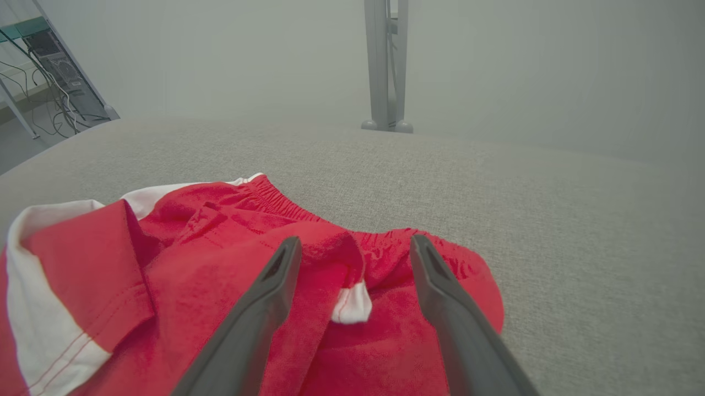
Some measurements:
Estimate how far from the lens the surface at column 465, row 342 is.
Approximately 63 millimetres.
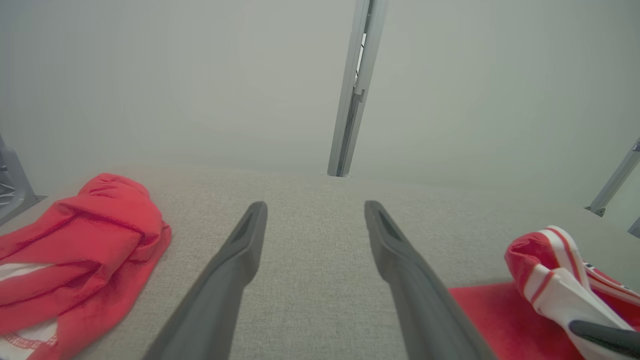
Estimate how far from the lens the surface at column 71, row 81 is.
Approximately 606 millimetres.
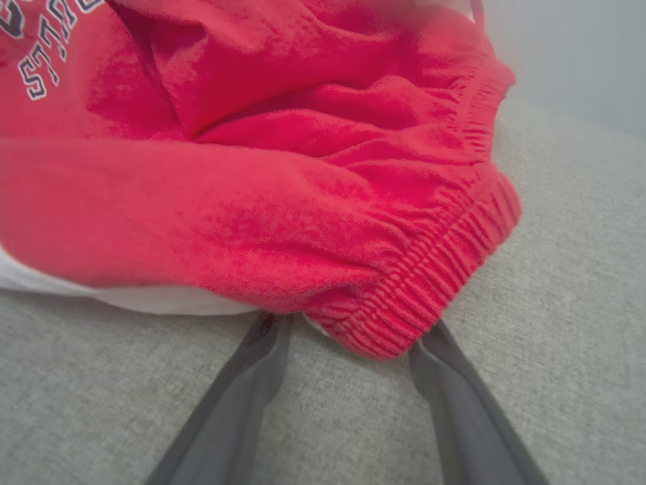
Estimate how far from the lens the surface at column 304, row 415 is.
Approximately 88 millimetres.
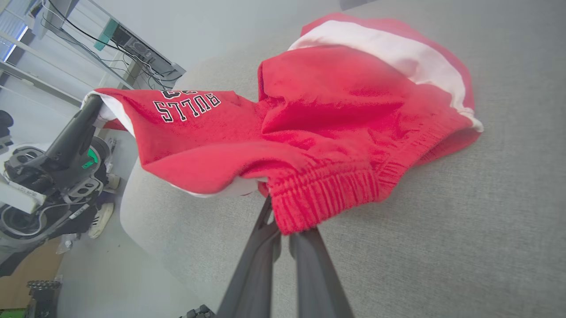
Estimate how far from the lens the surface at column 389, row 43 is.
Approximately 200 millimetres.
